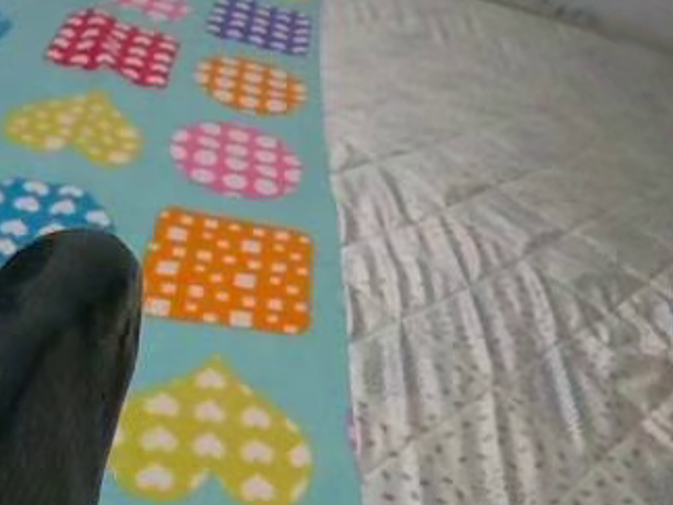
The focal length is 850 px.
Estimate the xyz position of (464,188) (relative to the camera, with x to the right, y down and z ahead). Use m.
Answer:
(0.132, -0.066, 0.866)

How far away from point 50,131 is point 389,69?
1.514 ft

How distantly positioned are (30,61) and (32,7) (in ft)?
0.374

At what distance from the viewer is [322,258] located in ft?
2.309

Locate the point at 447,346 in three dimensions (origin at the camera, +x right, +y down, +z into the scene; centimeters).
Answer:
(8.7, 7.2, 66.0)

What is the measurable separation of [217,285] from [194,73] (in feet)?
1.098

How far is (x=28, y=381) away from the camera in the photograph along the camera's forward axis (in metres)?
0.070

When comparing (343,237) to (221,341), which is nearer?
(221,341)

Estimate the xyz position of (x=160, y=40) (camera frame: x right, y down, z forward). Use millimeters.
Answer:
(-191, -232, 927)

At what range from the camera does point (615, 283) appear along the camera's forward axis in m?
0.798

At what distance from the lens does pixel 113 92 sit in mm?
819

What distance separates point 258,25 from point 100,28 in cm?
20.2

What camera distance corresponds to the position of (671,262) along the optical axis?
86.4cm

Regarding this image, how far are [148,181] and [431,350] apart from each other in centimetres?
27.8

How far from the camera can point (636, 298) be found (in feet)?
2.587

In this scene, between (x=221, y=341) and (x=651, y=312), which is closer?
(x=221, y=341)

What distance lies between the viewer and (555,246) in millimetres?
824

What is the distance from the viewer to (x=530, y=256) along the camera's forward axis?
2.617 ft

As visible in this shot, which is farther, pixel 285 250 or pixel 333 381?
pixel 285 250

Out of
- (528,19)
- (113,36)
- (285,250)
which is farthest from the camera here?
(528,19)

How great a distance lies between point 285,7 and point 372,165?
360 mm

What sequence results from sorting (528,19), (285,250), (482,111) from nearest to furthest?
(285,250), (482,111), (528,19)

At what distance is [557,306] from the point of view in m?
0.743
